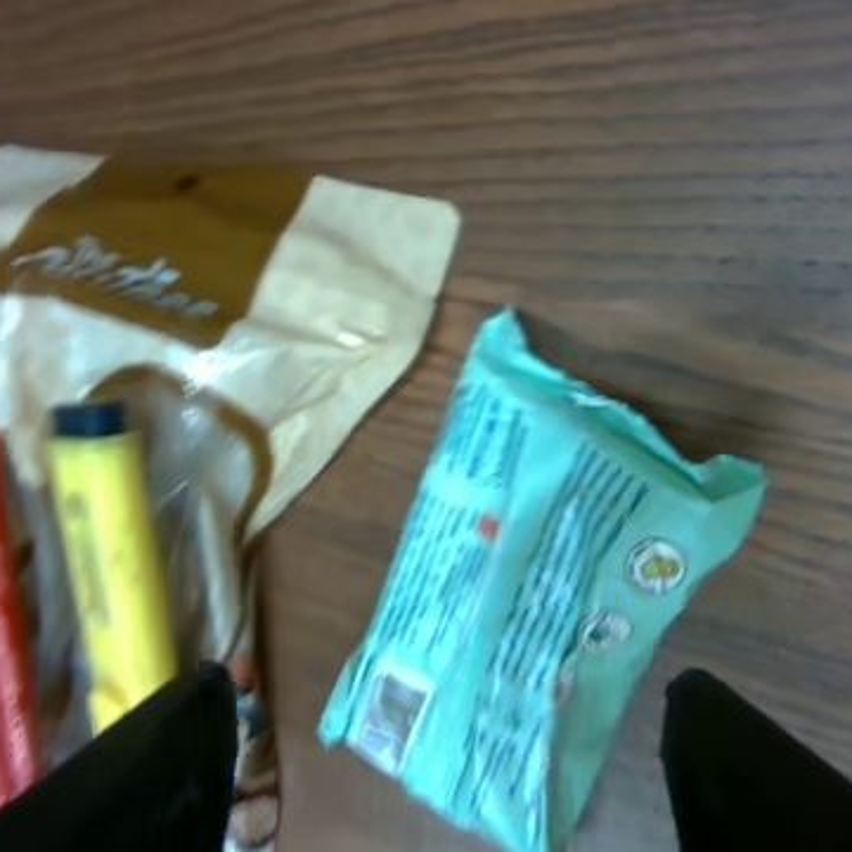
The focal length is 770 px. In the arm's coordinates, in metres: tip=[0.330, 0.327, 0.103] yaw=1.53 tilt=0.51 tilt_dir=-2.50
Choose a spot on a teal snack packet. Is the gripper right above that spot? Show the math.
Teal snack packet: at (524, 595)
Going straight down, the gripper lands at: (574, 573)
Offset right in the image: about -0.012 m
Offset up in the image: about -0.006 m
Image right, in the arm's axes = (cos(yaw), sin(yaw)) = (cos(1.53), sin(1.53)) = (0.041, 0.999)
Image up, in the arm's axes = (-sin(yaw), cos(yaw)) = (-0.999, 0.041)
Move = offset right * image right + offset up * image up = -0.012 * (0.041, 0.999) + (-0.006) * (-0.999, 0.041) = (0.006, -0.012) m
Goal = tip + move = (0.330, 0.327) + (0.006, -0.012) = (0.336, 0.315) m
Length of the move = sqrt(0.006^2 + (-0.012)^2) = 0.013 m
Lined up (within 0.02 m)? 0.013 < 0.02, so yes
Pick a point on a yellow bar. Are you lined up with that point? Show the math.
Yellow bar: at (112, 557)
Going straight down, the gripper lands at: (574, 573)
Offset right in the image: about -0.111 m
Offset up in the image: about -0.003 m
Image right, in the arm's axes = (cos(yaw), sin(yaw)) = (cos(1.53), sin(1.53)) = (0.041, 0.999)
Image up, in the arm's axes = (-sin(yaw), cos(yaw)) = (-0.999, 0.041)
Move = offset right * image right + offset up * image up = -0.111 * (0.041, 0.999) + (-0.003) * (-0.999, 0.041) = (-0.002, -0.111) m
Goal = tip + move = (0.330, 0.327) + (-0.002, -0.111) = (0.328, 0.216) m
Length of the move = sqrt((-0.002)^2 + (-0.111)^2) = 0.111 m
Lined up (within 0.02 m)? 0.111 >= 0.02, so no
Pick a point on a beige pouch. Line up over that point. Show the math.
Beige pouch: at (183, 263)
Going straight down, the gripper lands at: (574, 573)
Offset right in the image: about -0.103 m
Offset up in the image: about 0.072 m
Image right, in the arm's axes = (cos(yaw), sin(yaw)) = (cos(1.53), sin(1.53)) = (0.041, 0.999)
Image up, in the arm's axes = (-sin(yaw), cos(yaw)) = (-0.999, 0.041)
Move = offset right * image right + offset up * image up = -0.103 * (0.041, 0.999) + 0.072 * (-0.999, 0.041) = (-0.076, -0.100) m
Goal = tip + move = (0.330, 0.327) + (-0.076, -0.100) = (0.254, 0.227) m
Length of the move = sqrt((-0.076)^2 + (-0.100)^2) = 0.126 m
Lined up to begin with (within 0.02 m)? 0.126 >= 0.02, so no
